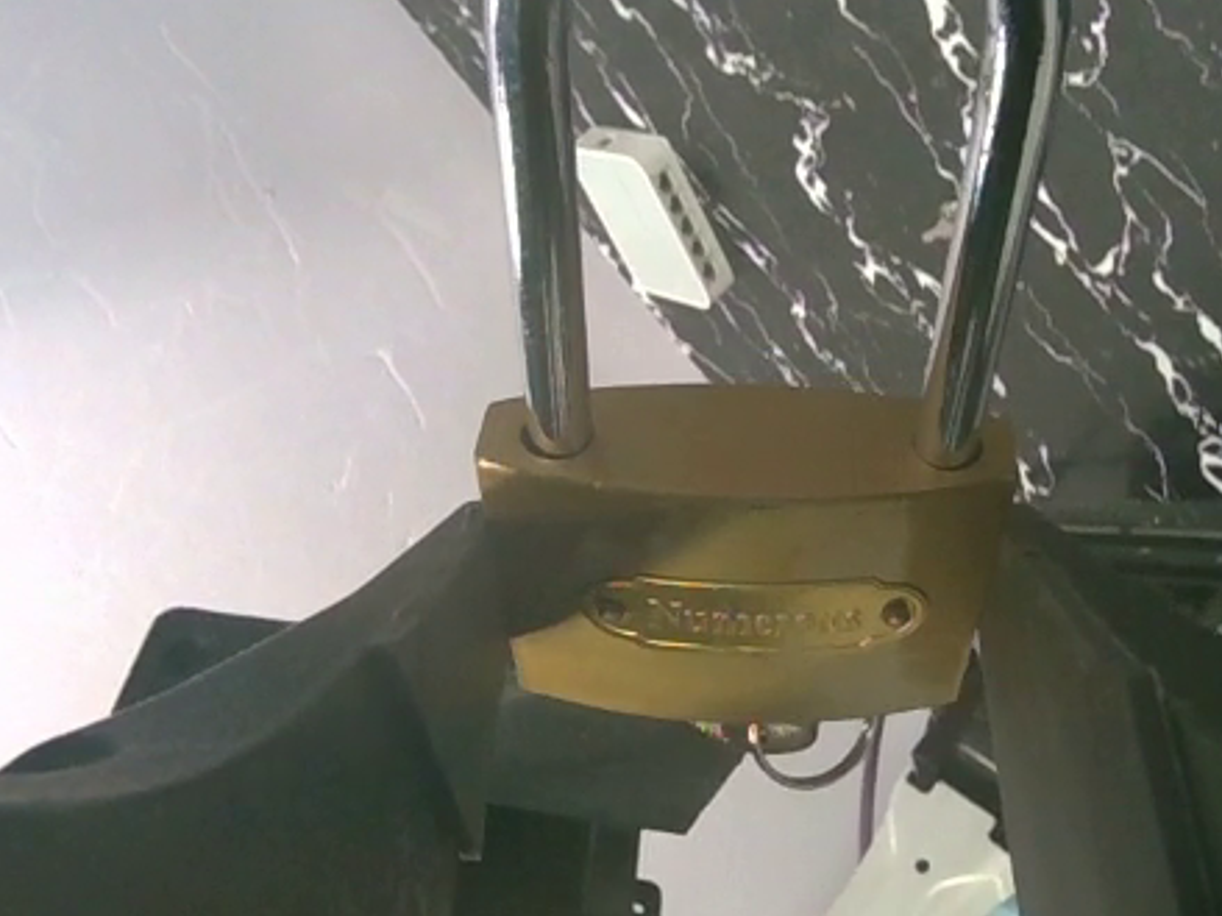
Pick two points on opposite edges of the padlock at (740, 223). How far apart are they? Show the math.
Real size ~ 4.6 cm
Opposite edges: (508, 211), (1019, 238)
Size in pixels = sqrt((1019 - 508)**2 + (238 - 211)**2) = 512 px
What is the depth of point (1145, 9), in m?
0.380
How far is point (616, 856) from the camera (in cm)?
22.4
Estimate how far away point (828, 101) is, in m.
0.520
